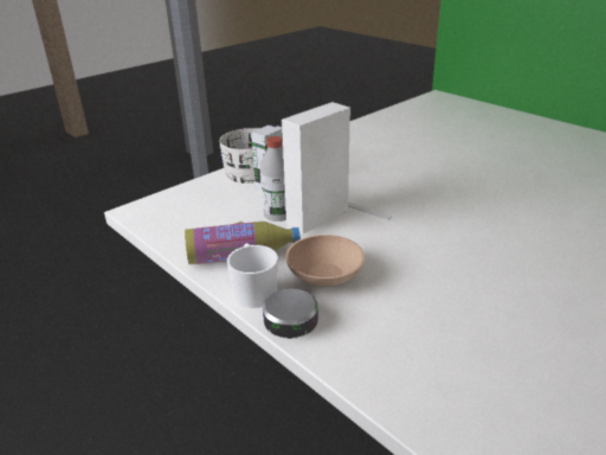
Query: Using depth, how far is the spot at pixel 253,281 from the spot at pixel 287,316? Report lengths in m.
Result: 0.083 meters
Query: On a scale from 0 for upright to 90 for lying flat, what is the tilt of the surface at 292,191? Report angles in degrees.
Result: 0 degrees
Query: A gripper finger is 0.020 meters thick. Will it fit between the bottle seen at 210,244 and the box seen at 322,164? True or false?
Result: True
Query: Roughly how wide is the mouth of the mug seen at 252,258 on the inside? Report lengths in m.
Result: 0.075 meters
